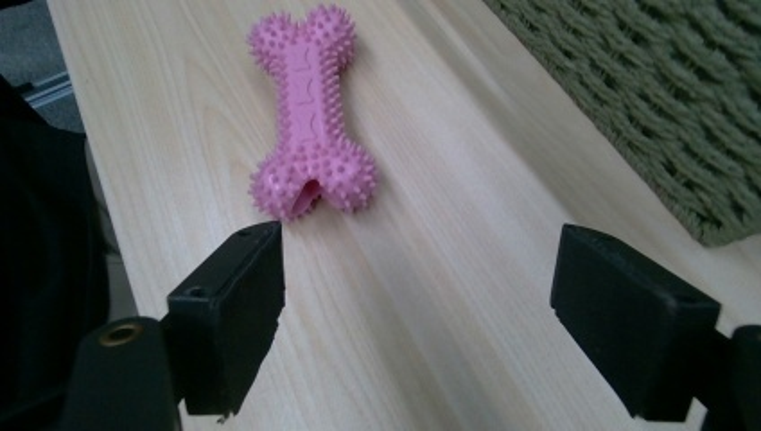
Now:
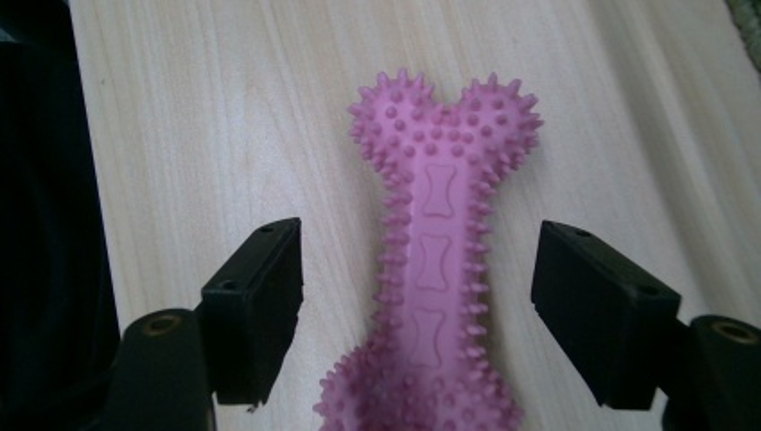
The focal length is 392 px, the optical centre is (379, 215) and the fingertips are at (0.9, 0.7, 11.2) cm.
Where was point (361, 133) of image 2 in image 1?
[254, 47]
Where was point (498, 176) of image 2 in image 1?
[337, 52]
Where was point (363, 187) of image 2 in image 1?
[267, 96]
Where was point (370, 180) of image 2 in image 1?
[267, 83]
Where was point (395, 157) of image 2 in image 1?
[274, 51]
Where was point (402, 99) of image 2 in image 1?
[273, 22]
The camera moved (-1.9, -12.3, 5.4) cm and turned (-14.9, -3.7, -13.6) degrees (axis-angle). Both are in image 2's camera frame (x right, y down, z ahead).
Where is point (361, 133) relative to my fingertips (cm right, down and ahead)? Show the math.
In image 1: (254, 47)
Lens distortion: small
Corrected for the turn = (254, 47) rotated by (14.9, 3.7, 13.6) degrees = (325, -115)
Shift in y = -115 - 133 = -248 px
Pixels from centre = -115 - 215 = -330 px
Depth = (focal length * move down - pixels from centre * move ahead) / shift = (392 * (-12.3) - (-330) * 5.4) / (-248) = (-4821.6 - (-1782)) / (-248) = -3039.6 / (-248) = 12.3 cm
Right of the camera = (x - centre x) * depth / focal length = (361 - 379) * 12.3 / 392 = -0.6 cm
Down from the camera = (y - centre y) * depth / focal length = (133 - 215) * 12.3 / 392 = -2.6 cm
From the fingertips = (right, down, depth) - fingertips = (-0.6, -2.6, 12.3) - (0.9, 0.7, 11.2) = (-1.5, -3.3, 1.1) cm
Between the fingers? no
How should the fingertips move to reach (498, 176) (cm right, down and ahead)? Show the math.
In image 1: (337, 52)
Lens distortion: small
Corrected for the turn = (337, 52) rotated by (14.9, 3.7, 13.6) degrees = (417, -88)
Shift in y = -88 - 176 = -264 px
Pixels from centre = -88 - 215 = -303 px
Depth = (focal length * move down - pixels from centre * move ahead) / shift = (392 * (-12.3) - (-303) * 5.4) / (-264) = (-4821.6 - (-1636.2)) / (-264) = -3185.4 / (-264) = 12.1 cm
Right of the camera = (x - centre x) * depth / focal length = (498 - 379) * 12.1 / 392 = 3.7 cm
Down from the camera = (y - centre y) * depth / focal length = (176 - 215) * 12.1 / 392 = -1.2 cm
From the fingertips = (right, down, depth) - fingertips = (3.7, -1.2, 12.1) - (0.9, 0.7, 11.2) = (2.8, -1.9, 0.9) cm
Between the fingers? maybe
